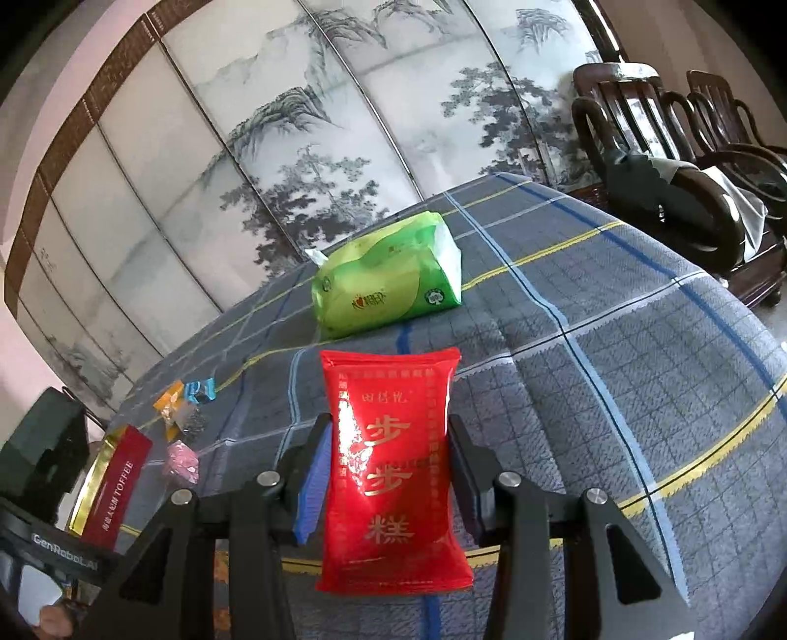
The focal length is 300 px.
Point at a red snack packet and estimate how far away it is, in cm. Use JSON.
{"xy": [389, 536], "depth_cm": 9.4}
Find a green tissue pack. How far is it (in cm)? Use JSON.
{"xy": [397, 272], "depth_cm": 23.2}
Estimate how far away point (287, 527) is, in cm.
6.3
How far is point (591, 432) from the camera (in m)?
0.12
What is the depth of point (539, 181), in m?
0.93
